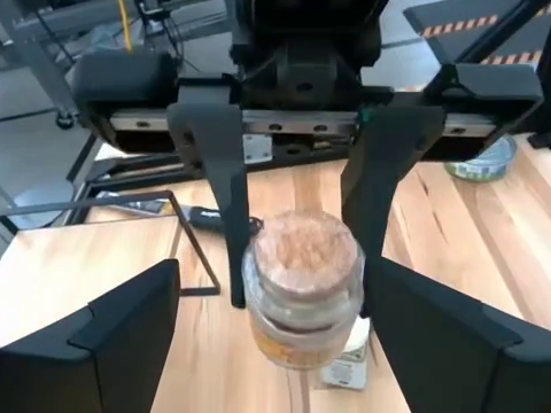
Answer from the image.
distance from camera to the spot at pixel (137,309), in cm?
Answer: 7.0
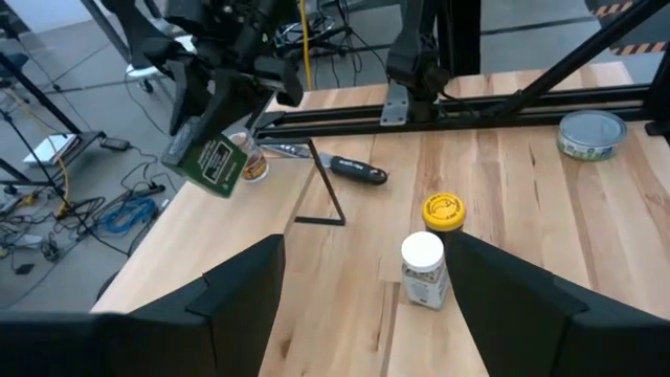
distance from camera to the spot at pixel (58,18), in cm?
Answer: 402.5
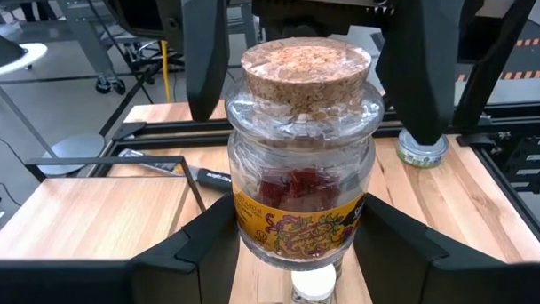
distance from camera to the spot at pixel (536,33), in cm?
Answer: 262.0
